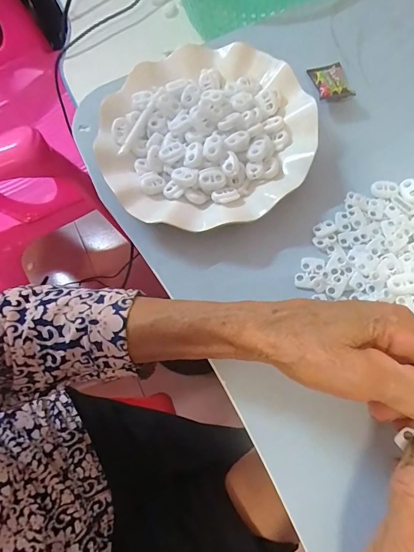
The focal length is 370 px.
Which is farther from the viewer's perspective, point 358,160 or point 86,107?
point 86,107

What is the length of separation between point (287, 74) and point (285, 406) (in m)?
0.279

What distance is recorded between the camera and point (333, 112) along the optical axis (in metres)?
0.341

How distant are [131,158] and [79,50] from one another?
31.3 centimetres

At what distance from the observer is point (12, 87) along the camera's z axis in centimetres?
93.2

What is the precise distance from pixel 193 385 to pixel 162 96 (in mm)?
792

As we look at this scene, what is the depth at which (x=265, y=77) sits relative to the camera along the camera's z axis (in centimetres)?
33.9

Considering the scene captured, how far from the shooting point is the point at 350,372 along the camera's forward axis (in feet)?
0.576

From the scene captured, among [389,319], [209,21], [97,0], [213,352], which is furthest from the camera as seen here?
[97,0]

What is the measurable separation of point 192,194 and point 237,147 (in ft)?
0.177

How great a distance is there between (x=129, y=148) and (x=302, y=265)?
6.92 inches

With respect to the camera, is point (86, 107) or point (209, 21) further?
point (209, 21)

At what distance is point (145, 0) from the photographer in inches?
21.56

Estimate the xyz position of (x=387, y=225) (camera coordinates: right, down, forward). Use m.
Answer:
(0.144, -0.040, 0.293)

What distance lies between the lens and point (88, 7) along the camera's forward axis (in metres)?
0.570

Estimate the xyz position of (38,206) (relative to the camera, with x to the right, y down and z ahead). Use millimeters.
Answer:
(-302, -124, 704)

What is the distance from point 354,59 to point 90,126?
262 mm

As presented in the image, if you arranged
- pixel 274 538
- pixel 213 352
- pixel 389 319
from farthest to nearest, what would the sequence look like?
pixel 274 538
pixel 213 352
pixel 389 319

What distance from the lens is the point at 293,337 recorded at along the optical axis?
0.642 ft

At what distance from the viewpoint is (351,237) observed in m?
0.295

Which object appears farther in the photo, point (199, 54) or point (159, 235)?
point (199, 54)

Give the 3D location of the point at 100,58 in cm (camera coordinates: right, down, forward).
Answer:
(-15.0, -30.7, 56.0)

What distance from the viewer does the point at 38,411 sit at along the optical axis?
0.373 meters
